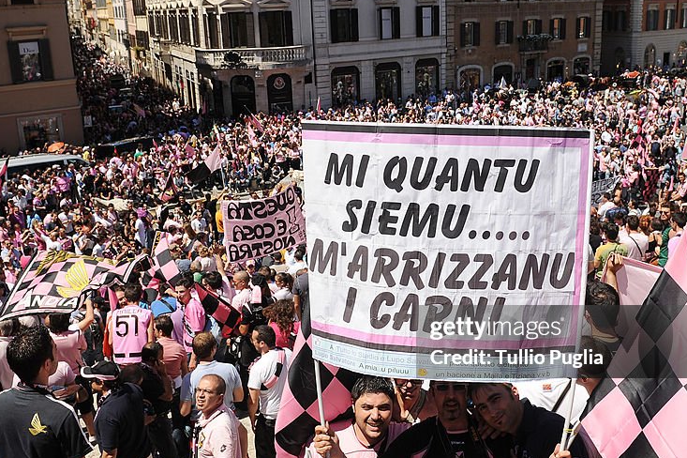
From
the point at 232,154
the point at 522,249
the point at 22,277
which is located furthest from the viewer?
the point at 232,154

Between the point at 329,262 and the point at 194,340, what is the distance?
1.90 m

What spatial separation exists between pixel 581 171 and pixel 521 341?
0.77m

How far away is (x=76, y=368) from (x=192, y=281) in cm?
144

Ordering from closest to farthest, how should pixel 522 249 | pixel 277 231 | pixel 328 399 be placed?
pixel 522 249, pixel 328 399, pixel 277 231

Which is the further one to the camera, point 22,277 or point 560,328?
point 22,277

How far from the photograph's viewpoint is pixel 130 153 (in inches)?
1091

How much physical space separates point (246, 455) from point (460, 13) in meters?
40.3

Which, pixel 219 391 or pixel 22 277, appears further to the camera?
pixel 22 277

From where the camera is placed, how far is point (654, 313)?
3515mm

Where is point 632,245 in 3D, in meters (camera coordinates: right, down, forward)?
(3.09, 0.18, 7.67)

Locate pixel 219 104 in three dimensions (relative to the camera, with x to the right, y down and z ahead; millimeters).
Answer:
(-6648, -6667, 37841)

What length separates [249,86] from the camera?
120 ft

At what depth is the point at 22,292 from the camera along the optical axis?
6.97 meters

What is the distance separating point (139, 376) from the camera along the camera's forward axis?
4.62 m

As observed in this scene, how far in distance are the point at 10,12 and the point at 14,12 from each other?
0.15 m

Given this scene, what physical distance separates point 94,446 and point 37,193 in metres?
14.1

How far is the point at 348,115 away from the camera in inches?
1265

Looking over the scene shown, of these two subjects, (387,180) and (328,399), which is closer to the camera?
(387,180)

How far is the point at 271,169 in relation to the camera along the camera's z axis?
23.7m

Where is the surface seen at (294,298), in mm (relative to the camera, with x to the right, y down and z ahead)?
(-453, 648, 6547)

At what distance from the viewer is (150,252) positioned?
36.8 ft

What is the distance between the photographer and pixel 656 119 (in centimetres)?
2244
